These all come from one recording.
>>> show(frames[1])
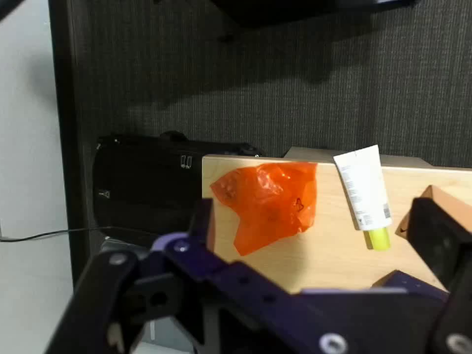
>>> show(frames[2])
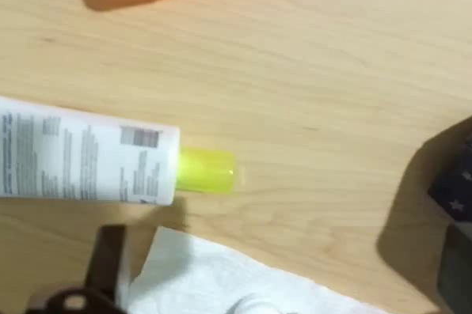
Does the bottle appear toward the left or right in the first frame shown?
right
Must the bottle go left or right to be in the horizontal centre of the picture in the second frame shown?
right
